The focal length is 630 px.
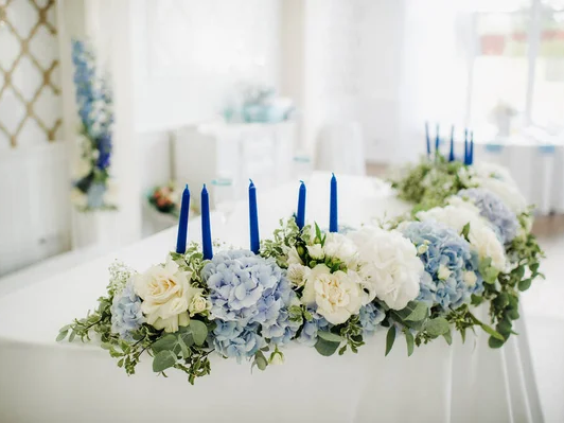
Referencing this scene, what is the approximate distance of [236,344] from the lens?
3.99ft

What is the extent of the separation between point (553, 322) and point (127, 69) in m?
2.84

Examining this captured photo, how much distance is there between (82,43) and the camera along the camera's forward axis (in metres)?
3.59

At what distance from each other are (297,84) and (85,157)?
3.08 m

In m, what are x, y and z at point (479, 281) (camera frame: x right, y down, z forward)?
(0.49, 0.17, 1.56)

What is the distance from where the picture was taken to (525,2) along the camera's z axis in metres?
7.17

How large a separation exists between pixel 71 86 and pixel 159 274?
2.84 metres

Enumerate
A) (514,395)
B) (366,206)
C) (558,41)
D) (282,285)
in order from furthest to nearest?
(558,41), (366,206), (514,395), (282,285)

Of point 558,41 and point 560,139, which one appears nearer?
point 560,139

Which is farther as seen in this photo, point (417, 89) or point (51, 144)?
point (417, 89)

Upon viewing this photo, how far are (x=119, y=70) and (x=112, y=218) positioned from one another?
916mm

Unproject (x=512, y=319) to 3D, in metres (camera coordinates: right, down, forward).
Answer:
(0.62, 0.29, 1.71)

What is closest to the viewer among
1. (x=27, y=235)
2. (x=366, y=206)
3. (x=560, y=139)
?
(x=366, y=206)

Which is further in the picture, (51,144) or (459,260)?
(51,144)

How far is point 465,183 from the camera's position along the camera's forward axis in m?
2.12

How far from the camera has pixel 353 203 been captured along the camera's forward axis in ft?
8.43

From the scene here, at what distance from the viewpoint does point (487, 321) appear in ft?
6.09

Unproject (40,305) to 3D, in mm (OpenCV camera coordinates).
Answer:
(-586, 229, 1531)

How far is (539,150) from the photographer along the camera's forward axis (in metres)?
5.57

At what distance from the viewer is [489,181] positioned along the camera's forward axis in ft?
6.95

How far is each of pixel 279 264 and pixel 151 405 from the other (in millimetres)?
405

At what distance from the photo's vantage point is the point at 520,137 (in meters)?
6.14

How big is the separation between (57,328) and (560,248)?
4108mm
